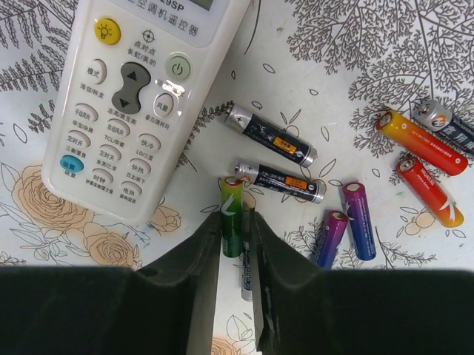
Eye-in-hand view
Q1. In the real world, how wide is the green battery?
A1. 10 mm

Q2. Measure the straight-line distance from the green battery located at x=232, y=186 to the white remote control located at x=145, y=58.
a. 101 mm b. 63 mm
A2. b

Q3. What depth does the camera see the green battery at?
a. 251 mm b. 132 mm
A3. b

